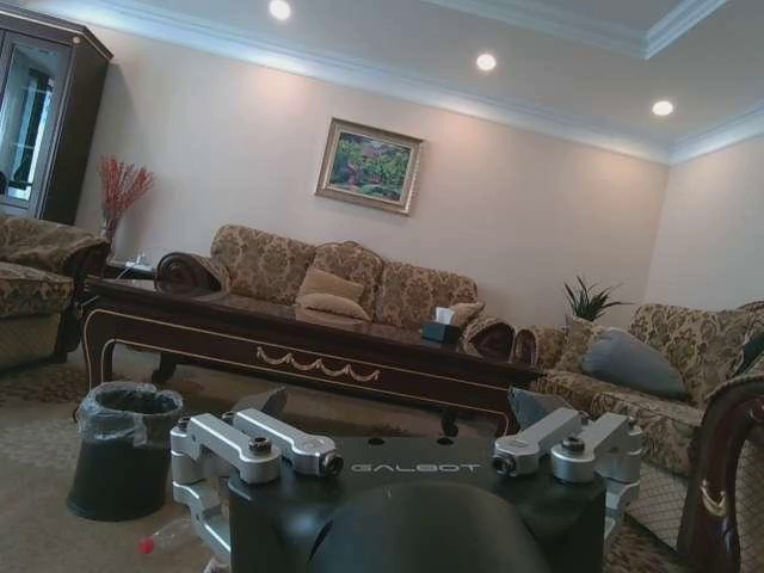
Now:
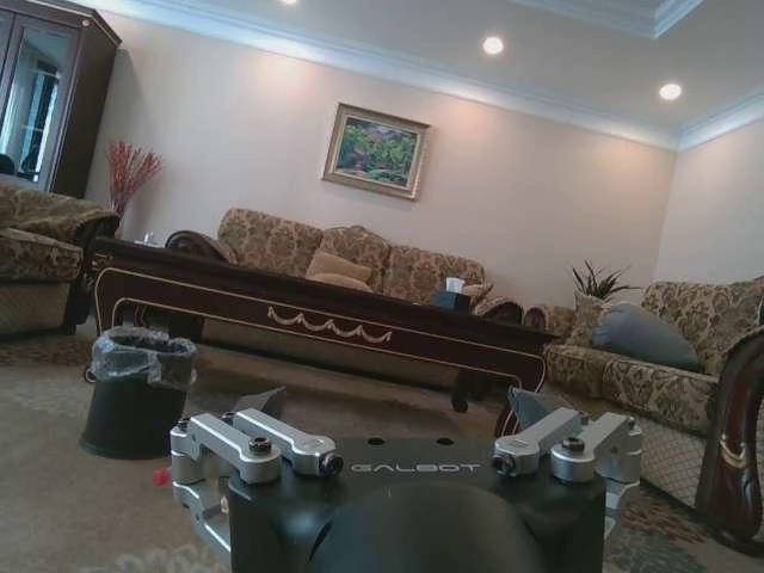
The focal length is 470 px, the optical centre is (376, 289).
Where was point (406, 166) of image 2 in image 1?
[399, 181]
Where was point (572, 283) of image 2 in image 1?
[564, 299]
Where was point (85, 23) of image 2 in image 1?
[75, 40]
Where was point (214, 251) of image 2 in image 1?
[206, 273]
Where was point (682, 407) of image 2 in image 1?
[665, 449]
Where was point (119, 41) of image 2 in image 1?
[111, 55]
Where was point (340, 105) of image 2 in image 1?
[334, 120]
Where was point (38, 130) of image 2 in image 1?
[29, 148]
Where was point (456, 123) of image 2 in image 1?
[449, 138]
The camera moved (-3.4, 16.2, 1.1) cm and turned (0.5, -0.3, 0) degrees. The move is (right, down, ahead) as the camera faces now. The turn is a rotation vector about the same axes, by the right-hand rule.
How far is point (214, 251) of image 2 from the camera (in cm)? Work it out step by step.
In image 1: (206, 273)
Lens distortion: small
Without the rotation = (206, 273) rotated by (-0.5, 0.3, 0) degrees = (209, 277)
Disparity in y = 277 − 251 = 26 px
Pixels from centre = 277 − 289 = -12 px
Depth = (focal length × move down − pixels from centre × move ahead) ÷ disparity = (470 × 16.2 − (-12) × 1.1) ÷ 26 = (7614 − (-13.2)) ÷ 26 = 7627.2 ÷ 26 = 293.4 cm
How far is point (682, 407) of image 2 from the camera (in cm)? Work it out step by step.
In image 1: (665, 449)
Lens distortion: small
Without the rotation = (665, 449) rotated by (-0.5, 0.3, 0) degrees = (669, 454)
Disparity in y = 454 − 407 = 47 px
Pixels from centre = 454 − 289 = 165 px
Depth = (focal length × move down − pixels from centre × move ahead) ÷ disparity = (470 × 16.2 − 165 × 1.1) ÷ 47 = (7614 − 181.5) ÷ 47 = 7432.5 ÷ 47 = 158.1 cm
